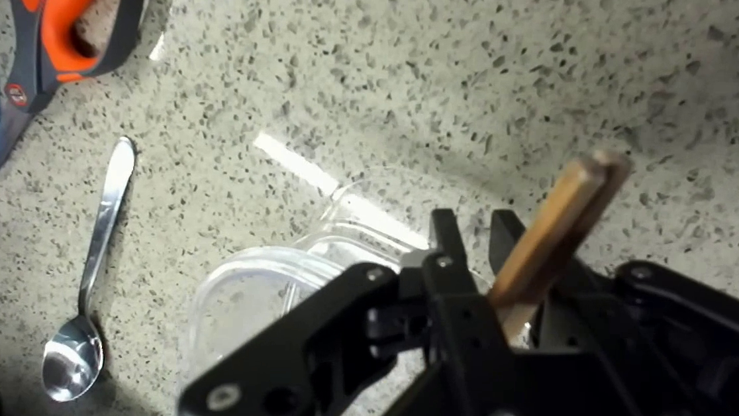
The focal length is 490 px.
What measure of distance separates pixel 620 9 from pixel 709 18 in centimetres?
2.6

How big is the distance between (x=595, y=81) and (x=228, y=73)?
5.78 inches

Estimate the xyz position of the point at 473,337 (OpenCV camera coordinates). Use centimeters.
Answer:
(2.0, 2.4, 9.1)

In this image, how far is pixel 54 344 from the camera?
0.298m

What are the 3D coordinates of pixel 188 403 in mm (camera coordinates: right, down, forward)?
(-30, 32, 82)

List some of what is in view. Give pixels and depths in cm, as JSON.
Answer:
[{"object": "spoon", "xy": [95, 269], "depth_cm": 27.5}]

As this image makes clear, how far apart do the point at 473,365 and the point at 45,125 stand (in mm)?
268

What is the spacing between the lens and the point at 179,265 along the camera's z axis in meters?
0.260

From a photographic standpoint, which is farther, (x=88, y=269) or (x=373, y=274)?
(x=88, y=269)

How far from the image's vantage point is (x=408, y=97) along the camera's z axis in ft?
0.609

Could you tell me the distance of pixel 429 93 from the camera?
18.2 centimetres

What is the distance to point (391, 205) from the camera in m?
0.204

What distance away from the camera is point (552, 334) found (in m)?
0.118

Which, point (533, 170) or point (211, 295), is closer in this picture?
point (533, 170)

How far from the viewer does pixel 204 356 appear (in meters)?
0.275

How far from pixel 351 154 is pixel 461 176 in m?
0.047

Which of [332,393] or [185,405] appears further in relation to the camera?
[332,393]

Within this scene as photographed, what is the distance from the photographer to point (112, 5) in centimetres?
21.6
